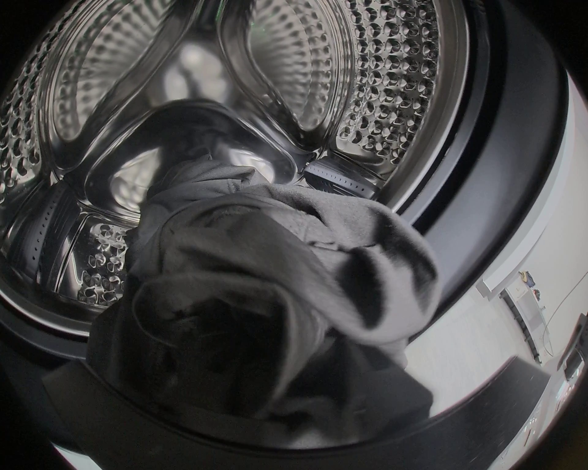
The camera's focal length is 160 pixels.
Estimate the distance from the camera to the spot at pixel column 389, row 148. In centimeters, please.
19.6
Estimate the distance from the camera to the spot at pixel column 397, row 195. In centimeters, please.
11.0
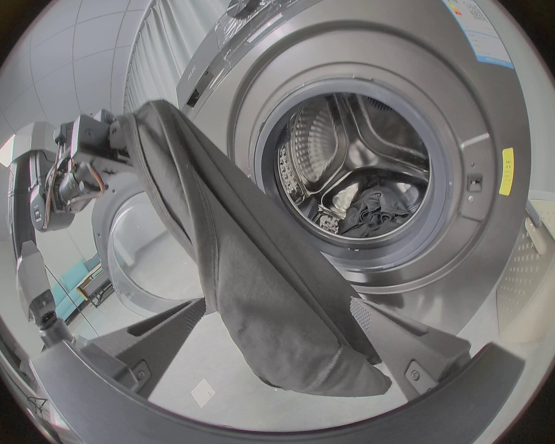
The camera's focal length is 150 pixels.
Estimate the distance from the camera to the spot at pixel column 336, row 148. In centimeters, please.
43.4
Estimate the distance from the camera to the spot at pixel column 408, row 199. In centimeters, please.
40.3
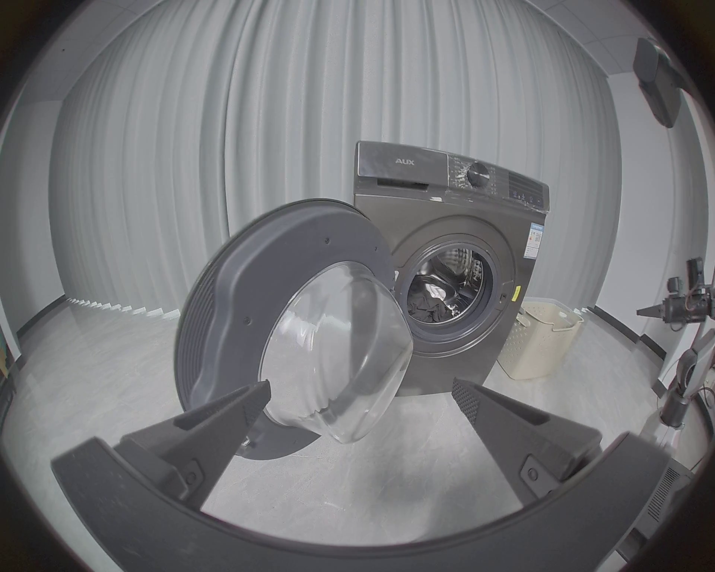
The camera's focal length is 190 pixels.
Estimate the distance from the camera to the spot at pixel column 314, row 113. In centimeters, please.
71.3
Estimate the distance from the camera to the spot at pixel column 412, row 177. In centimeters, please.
39.2
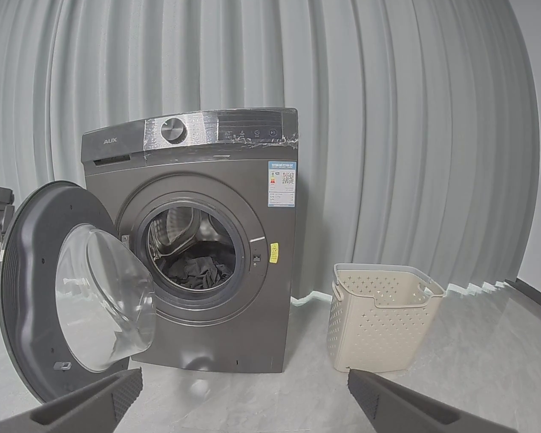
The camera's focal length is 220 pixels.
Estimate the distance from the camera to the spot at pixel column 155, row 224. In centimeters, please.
61.0
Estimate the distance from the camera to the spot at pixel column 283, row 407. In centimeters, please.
54.3
